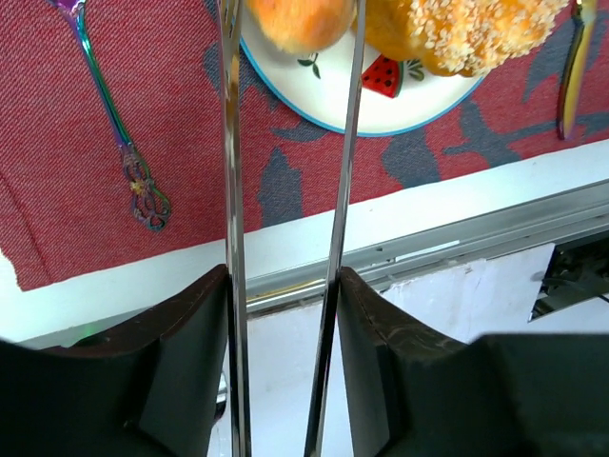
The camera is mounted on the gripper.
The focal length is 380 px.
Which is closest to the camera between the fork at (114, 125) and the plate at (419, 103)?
The fork is closer to the camera.
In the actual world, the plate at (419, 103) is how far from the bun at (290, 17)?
About 0.131 meters, straight-line.
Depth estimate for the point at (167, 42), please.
0.215 meters from the camera.
